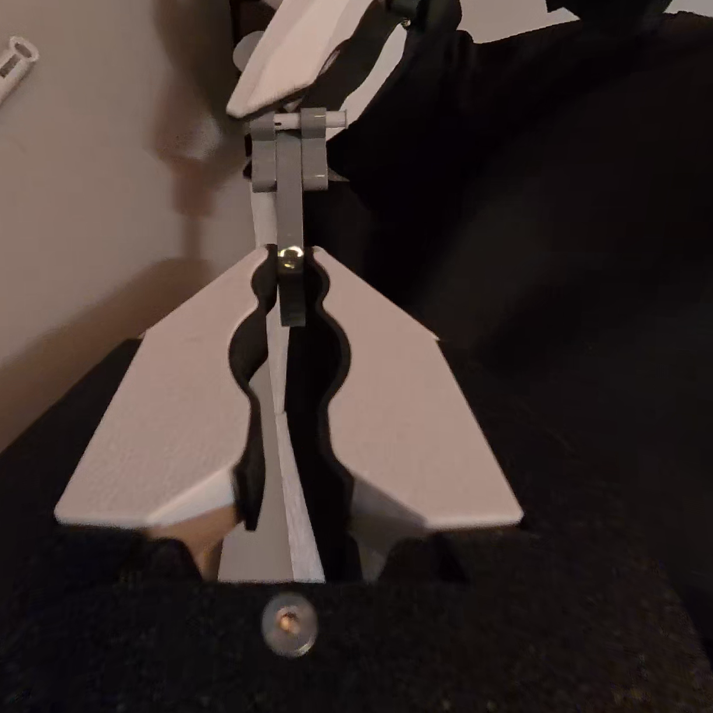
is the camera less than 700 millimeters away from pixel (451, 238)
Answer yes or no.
yes

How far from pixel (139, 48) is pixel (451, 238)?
around 21.0 centimeters

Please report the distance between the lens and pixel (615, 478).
around 28.5 centimeters

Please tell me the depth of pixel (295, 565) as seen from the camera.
around 33.5 centimeters

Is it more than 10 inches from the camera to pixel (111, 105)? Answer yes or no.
no

